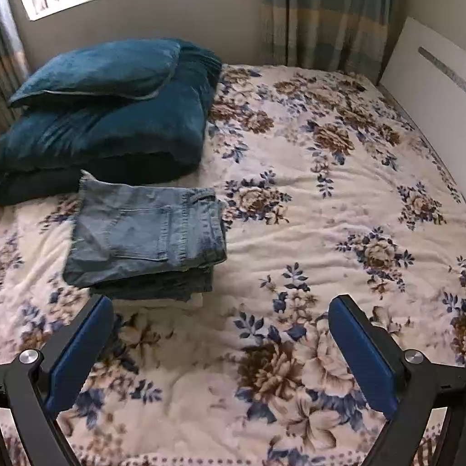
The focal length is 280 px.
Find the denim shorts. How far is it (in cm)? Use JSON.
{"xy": [142, 243], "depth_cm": 53.3}
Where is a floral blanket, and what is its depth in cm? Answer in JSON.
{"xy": [235, 397], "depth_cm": 51.4}
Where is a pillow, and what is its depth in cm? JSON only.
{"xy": [134, 68], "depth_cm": 84.7}
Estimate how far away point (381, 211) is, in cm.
80.2
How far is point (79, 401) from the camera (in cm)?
49.5
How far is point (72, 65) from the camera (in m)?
0.875
